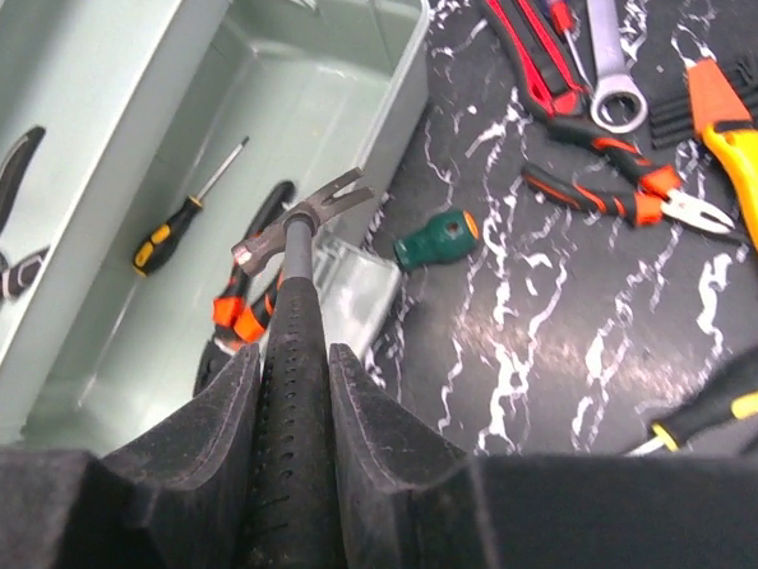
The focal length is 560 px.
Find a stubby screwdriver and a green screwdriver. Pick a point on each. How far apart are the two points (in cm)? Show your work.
Stubby screwdriver: pixel (557, 10), depth ≈ 41.5 cm
Green screwdriver: pixel (444, 240), depth ≈ 40.1 cm
Difference in the image plane ≈ 19.7 cm
Depth difference = 41.5 - 40.1 = 1.4 cm
Straight-line distance = sqrt(difference in the image plane^2 + depth difference^2) = sqrt(19.7^2 + 1.4^2) = 19.7 cm
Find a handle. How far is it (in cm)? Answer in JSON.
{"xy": [19, 156], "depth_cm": 42.1}
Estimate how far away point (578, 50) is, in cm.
41.6
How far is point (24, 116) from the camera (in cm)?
43.5
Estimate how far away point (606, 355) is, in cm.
37.7
